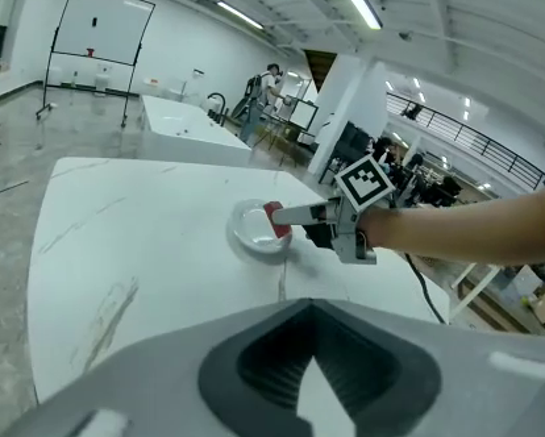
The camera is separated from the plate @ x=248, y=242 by 0.35 m.
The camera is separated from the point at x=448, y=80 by 1.95 m.
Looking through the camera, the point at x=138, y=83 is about 3.81 m away.
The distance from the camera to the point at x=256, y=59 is 4.74 m.
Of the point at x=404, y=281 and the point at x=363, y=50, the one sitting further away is the point at x=363, y=50.
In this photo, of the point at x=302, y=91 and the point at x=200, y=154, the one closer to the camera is the point at x=200, y=154.
